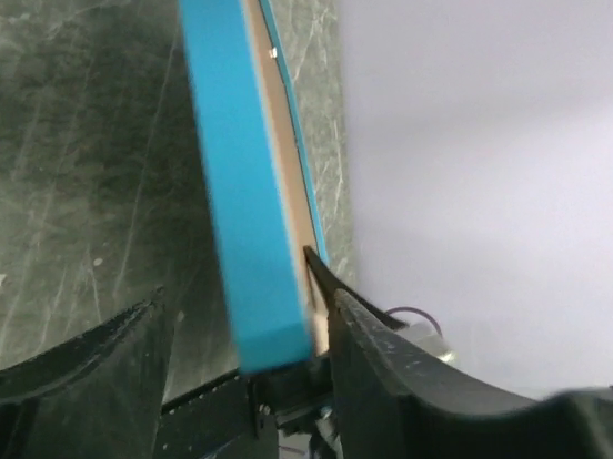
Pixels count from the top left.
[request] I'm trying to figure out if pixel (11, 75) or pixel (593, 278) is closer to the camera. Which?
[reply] Pixel (11, 75).
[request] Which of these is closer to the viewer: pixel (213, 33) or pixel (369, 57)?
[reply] Pixel (213, 33).
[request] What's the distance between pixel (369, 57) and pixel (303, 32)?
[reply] 17.8cm.
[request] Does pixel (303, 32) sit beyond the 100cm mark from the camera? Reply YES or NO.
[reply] NO.
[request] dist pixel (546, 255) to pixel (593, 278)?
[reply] 6.6cm.
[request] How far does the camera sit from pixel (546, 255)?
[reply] 72.6cm.
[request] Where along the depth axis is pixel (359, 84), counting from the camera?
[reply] 84.7cm.
